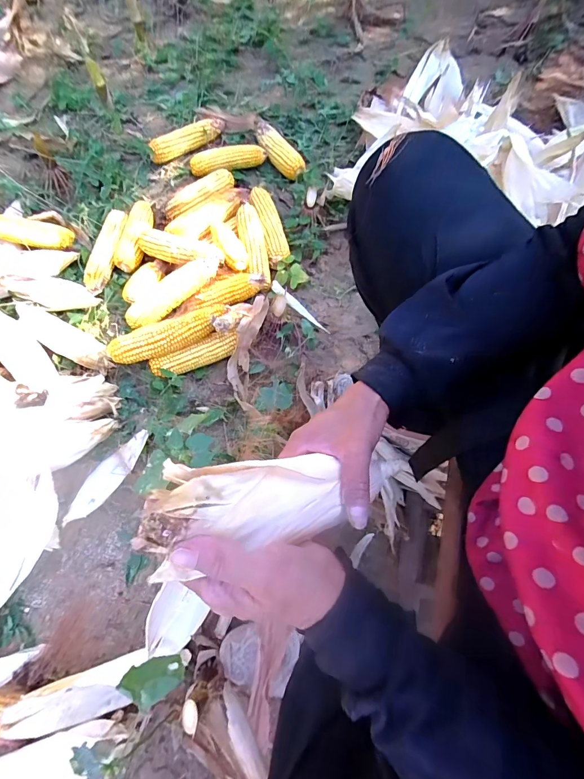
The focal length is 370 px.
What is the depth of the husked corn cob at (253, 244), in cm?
76.2
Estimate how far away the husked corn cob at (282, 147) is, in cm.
91.0
